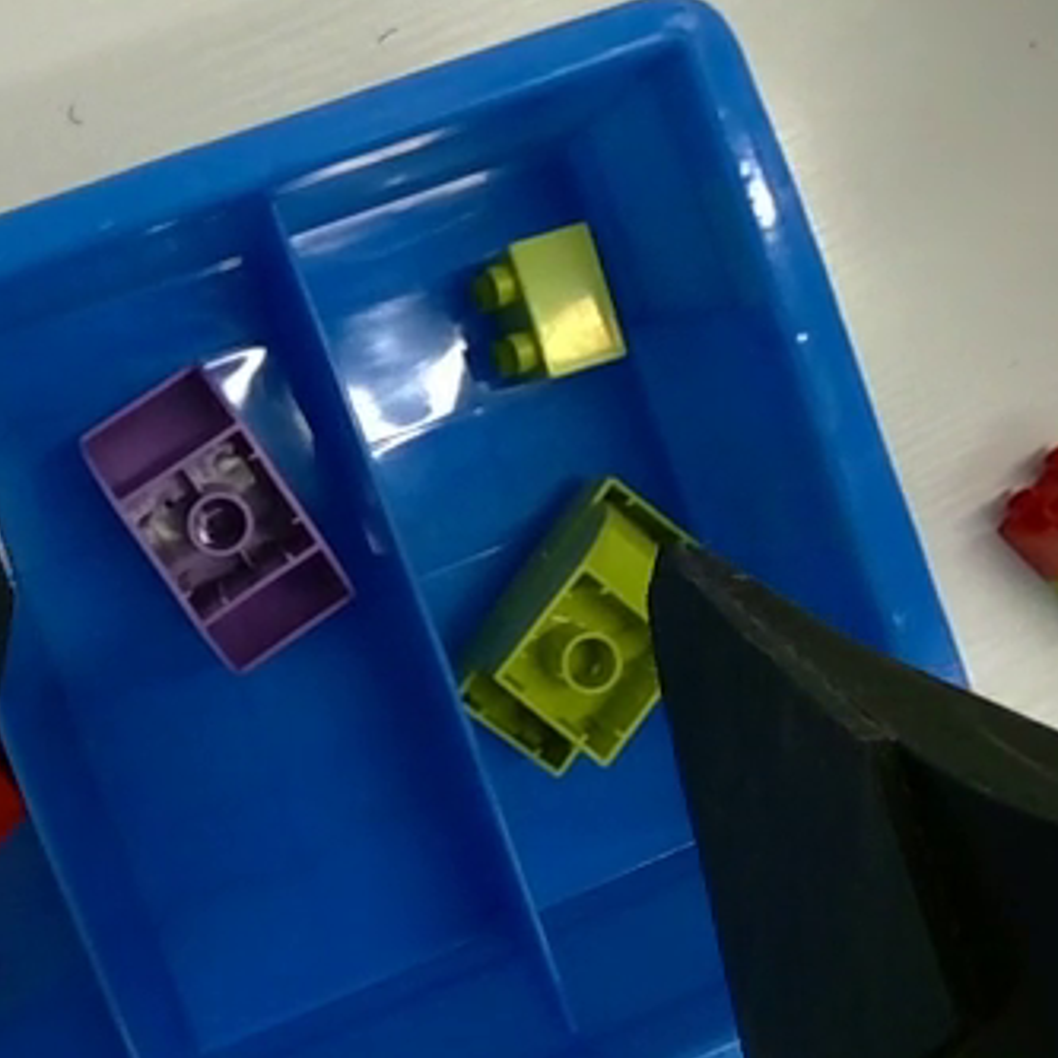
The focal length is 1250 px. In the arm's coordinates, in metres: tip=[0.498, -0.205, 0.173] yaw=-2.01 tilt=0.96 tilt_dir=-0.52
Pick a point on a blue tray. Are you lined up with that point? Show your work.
Blue tray: pixel (293, 932)
Spot straight below the gripper: (285, 551)
Gap right in the image ≈ 0.004 m
Gap up in the image ≈ -0.093 m
Image right, in the arm's axes = (cos(yaw), sin(yaw)) = (cos(-2.01), sin(-2.01)) = (-0.425, -0.905)
Image up, in the arm's axes = (-sin(yaw), cos(yaw)) = (0.905, -0.425)
Move = gap right · image right + gap up · image up = 0.004 · (-0.425, -0.905) + (-0.093) · (0.905, -0.425) = (-0.086, 0.036) m
Target = tip + move = (0.498, -0.205) + (-0.086, 0.036) = (0.412, -0.169) m
Length of the move = √((-0.086)² + 0.036²) = 0.093 m
Lined up (within 0.02 m)? 0.093 ≥ 0.02, so no
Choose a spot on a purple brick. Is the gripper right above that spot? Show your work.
Purple brick: pixel (201, 497)
Spot straight below the gripper: (285, 551)
Gap right in the image ≈ -0.016 m
Gap up in the image ≈ 0.011 m
Image right, in the arm's axes = (cos(yaw), sin(yaw)) = (cos(-2.01), sin(-2.01)) = (-0.425, -0.905)
Image up, in the arm's axes = (-sin(yaw), cos(yaw)) = (0.905, -0.425)
Move = gap right · image right + gap up · image up = -0.016 · (-0.425, -0.905) + 0.011 · (0.905, -0.425) = (0.017, 0.010) m
Target = tip + move = (0.498, -0.205) + (0.017, 0.010) = (0.515, -0.195) m
Length of the move = √(0.017² + 0.010²) = 0.01972 m
Lined up (within 0.02 m)? 0.01972 < 0.02, so yes
